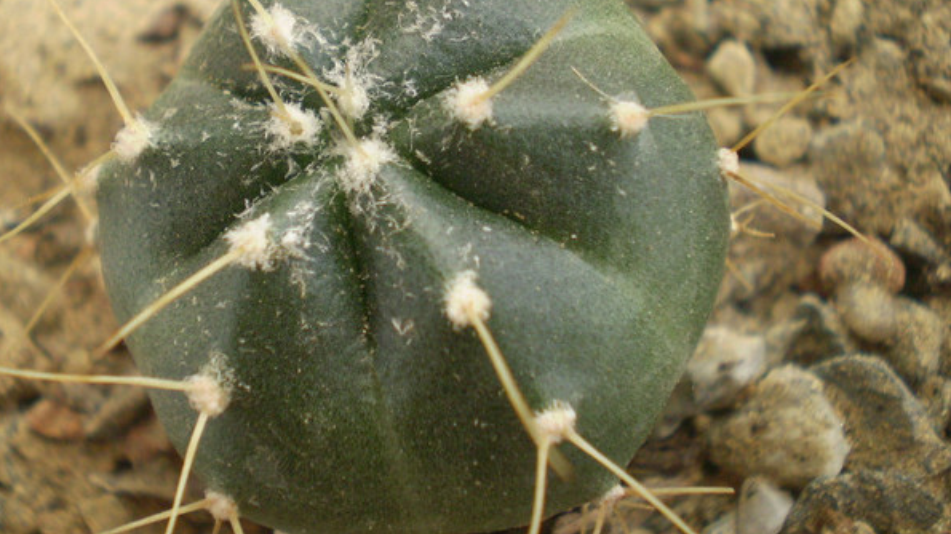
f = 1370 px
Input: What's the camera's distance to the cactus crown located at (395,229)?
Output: Around 6.9 cm.
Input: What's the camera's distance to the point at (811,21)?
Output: Around 10.1 cm.
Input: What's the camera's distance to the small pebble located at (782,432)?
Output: Around 8.5 cm.
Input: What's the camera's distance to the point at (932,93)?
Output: Around 9.7 cm.
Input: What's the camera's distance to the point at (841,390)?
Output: Around 8.7 cm.
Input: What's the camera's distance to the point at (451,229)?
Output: Around 6.9 cm.
